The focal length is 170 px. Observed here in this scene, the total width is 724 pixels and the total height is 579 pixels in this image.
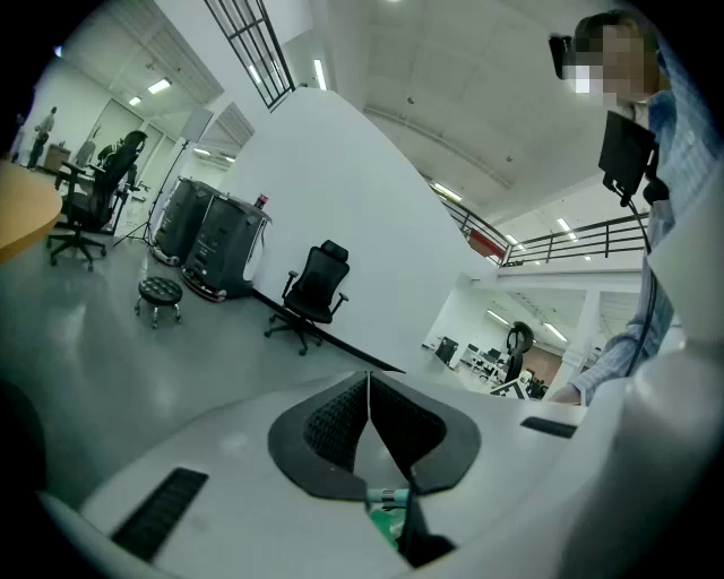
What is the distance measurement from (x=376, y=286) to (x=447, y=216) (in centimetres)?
140.7

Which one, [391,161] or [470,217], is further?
[470,217]

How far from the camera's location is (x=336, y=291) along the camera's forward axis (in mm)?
2130

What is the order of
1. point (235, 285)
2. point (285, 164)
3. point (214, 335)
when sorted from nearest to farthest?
point (214, 335), point (235, 285), point (285, 164)

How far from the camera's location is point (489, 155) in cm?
392.6

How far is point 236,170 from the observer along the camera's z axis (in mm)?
2040

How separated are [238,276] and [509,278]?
5.25 meters

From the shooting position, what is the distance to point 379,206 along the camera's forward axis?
6.856 feet

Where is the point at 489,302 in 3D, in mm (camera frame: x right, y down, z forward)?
(4299, 467, 5136)

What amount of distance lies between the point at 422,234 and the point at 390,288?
2.746 feet

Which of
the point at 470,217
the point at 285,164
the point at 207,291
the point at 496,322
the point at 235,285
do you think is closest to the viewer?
the point at 207,291

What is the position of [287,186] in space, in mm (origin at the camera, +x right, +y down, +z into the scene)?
(-1055, -1421, 2030)

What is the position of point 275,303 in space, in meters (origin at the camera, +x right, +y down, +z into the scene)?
(-1.181, 0.195, 2.112)

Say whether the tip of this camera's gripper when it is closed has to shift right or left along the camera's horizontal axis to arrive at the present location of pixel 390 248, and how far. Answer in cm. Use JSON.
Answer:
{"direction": "right", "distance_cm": 32.6}

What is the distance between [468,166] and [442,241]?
17.246ft

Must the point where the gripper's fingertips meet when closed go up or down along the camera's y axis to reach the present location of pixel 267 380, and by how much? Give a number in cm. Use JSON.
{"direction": "down", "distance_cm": 59.3}

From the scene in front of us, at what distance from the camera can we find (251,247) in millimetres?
1720

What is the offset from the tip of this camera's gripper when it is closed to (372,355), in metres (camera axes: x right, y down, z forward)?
(0.101, 0.840, 2.085)

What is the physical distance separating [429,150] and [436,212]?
4.92 metres

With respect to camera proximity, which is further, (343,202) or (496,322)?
(496,322)

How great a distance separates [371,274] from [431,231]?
999mm

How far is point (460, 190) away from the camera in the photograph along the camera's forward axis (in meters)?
5.88

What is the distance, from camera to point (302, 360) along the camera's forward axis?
1499 millimetres

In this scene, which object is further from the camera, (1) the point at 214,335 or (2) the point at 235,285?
(2) the point at 235,285

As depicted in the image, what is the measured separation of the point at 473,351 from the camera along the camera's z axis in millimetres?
6407

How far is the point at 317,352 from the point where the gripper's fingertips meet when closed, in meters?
1.85

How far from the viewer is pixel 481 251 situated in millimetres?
3826
